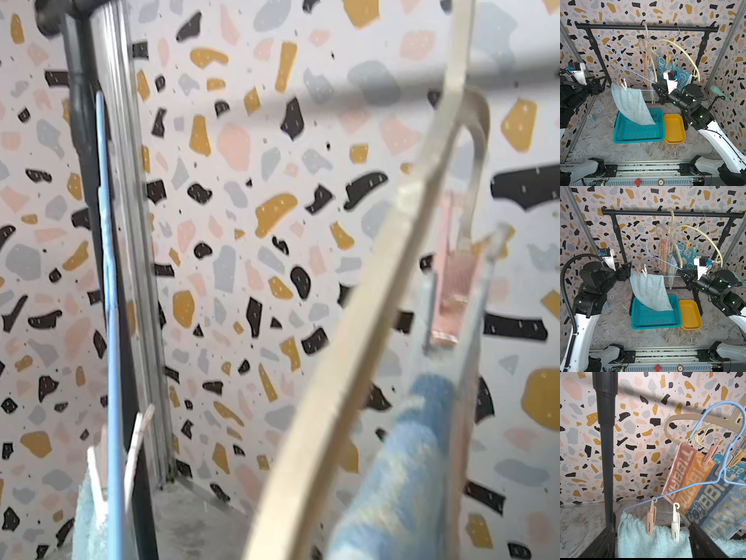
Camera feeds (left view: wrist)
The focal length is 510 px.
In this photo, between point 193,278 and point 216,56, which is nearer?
point 216,56

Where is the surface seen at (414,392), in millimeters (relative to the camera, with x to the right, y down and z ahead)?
(49, 42, 221)

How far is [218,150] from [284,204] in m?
0.126

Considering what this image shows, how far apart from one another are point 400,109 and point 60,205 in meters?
0.479

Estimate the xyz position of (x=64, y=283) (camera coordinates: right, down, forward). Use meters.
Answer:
(-0.348, 0.002, 0.776)

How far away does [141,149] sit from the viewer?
0.826 metres

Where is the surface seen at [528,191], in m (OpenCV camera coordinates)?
(0.206, -0.068, 0.558)

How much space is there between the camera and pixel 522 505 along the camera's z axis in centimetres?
61.6

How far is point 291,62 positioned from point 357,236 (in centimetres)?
20.5

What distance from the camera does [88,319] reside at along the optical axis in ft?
2.681

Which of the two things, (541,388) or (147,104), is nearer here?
(541,388)

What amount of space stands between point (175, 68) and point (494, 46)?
0.397 m

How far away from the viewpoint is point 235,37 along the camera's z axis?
690 millimetres

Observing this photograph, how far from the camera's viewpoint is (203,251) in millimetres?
803

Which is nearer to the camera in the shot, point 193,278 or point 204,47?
point 204,47

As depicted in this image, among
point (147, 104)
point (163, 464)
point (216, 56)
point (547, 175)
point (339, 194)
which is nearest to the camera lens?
point (547, 175)

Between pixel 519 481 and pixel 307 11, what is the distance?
0.523m

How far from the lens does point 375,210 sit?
25.08 inches

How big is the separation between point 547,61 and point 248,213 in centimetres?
33.6

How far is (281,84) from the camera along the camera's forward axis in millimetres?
670

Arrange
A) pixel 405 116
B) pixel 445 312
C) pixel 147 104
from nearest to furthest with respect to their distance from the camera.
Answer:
1. pixel 445 312
2. pixel 405 116
3. pixel 147 104

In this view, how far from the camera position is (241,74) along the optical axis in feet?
2.285

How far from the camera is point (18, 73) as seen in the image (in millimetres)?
686
